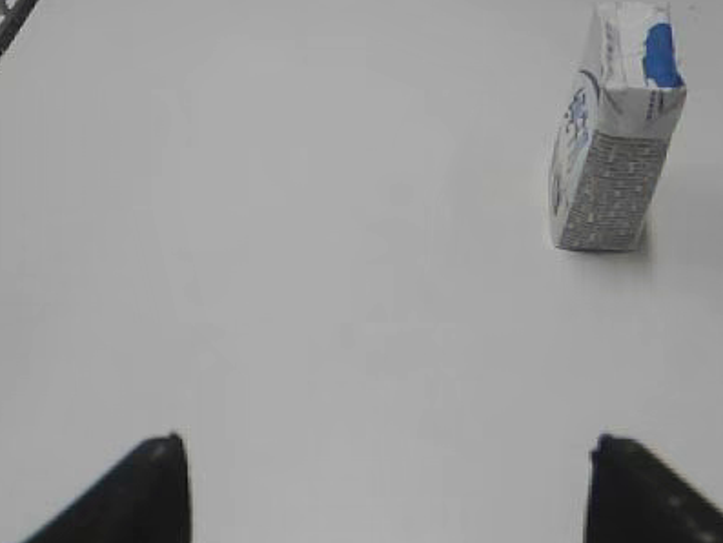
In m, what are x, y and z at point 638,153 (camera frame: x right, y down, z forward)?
(0.119, -0.051, 0.386)

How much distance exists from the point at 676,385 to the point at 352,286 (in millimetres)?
148

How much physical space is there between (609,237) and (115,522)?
14.23 inches

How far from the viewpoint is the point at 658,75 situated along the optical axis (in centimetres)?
37.1

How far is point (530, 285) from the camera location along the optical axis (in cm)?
41.6

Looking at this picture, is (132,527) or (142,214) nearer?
(132,527)

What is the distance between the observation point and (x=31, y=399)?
1.233 feet

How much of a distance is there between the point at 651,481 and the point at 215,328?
31.2cm

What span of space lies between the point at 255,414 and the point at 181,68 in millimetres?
234

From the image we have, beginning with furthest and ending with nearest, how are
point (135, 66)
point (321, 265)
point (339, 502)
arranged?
1. point (135, 66)
2. point (321, 265)
3. point (339, 502)

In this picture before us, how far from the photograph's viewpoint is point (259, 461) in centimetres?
35.8

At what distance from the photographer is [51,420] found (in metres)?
0.37

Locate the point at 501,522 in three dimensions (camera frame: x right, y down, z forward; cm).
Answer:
(5.3, 9.5, 34.3)

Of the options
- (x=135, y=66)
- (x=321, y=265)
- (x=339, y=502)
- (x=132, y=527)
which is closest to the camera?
(x=132, y=527)

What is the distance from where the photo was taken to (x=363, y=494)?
0.35 meters

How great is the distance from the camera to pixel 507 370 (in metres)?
0.39

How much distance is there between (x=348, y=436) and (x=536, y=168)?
0.18 meters

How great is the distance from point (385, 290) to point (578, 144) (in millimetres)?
110

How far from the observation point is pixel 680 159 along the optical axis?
47.0 cm

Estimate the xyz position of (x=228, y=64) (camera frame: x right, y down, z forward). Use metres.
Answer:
(-0.077, -0.119, 0.517)

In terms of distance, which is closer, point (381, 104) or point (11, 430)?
point (11, 430)

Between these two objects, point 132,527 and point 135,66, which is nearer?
point 132,527

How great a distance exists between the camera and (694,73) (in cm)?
51.7
